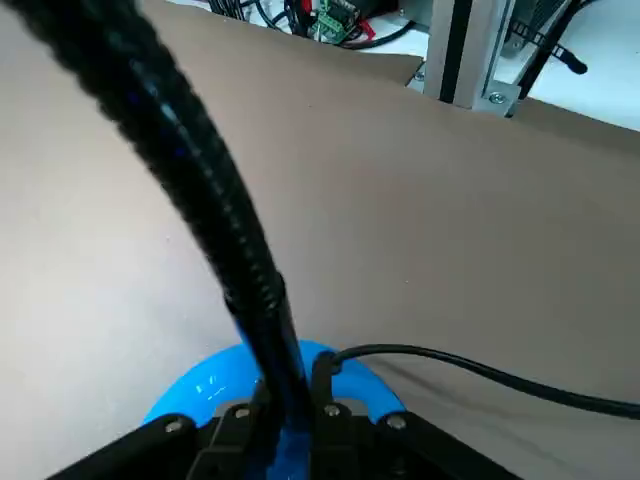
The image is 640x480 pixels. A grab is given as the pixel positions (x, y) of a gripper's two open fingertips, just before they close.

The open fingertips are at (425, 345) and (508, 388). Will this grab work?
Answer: No

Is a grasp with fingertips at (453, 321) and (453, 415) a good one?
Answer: Yes

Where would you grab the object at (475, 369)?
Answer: [[485, 437], [517, 328]]

